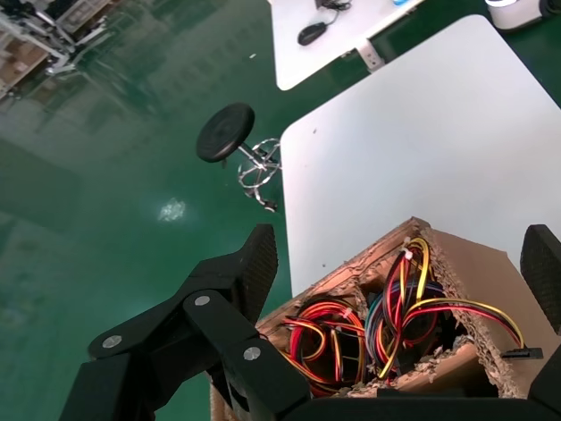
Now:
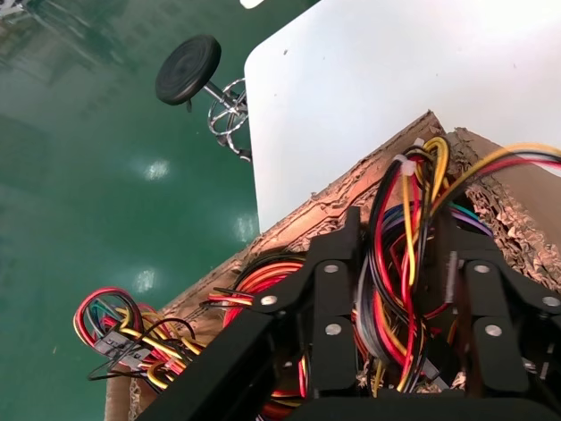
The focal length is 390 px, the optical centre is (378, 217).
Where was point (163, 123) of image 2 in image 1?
[191, 172]
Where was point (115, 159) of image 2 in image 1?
[144, 202]
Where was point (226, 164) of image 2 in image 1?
[247, 211]
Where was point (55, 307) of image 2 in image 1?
[77, 340]
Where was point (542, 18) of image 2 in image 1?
[516, 121]
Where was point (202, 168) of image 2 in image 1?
[225, 214]
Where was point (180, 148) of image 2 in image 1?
[206, 195]
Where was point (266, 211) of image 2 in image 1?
[296, 261]
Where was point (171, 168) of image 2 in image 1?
[196, 213]
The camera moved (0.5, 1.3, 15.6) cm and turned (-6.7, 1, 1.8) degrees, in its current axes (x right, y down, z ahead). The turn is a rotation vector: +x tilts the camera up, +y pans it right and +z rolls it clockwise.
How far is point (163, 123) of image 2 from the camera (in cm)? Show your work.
Match in image 1: (191, 172)
Lens distortion: small
With the camera's turn undone = (191, 172) rotated by (6.7, -1, -1.8) degrees = (177, 131)
Shift in x = 177 - 163 = 14 px
Pixels from centre = 177 - 378 = -201 px
Depth = (focal length * move right - pixels from centre * move ahead) / shift = (390 * 0.5 - (-201) * 15.6) / 14 = (195 - (-3135.6)) / 14 = 3330.6 / 14 = 237.9 cm
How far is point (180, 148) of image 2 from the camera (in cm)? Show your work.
Match in image 1: (206, 195)
Lens distortion: small
With the camera's turn undone = (206, 195) rotated by (6.7, -1, -1.8) degrees = (194, 154)
Shift in x = 194 - 180 = 14 px
Pixels from centre = 194 - 378 = -184 px
Depth = (focal length * move right - pixels from centre * move ahead) / shift = (390 * 0.5 - (-184) * 15.6) / 14 = (195 - (-2870.4)) / 14 = 3065.4 / 14 = 219.0 cm
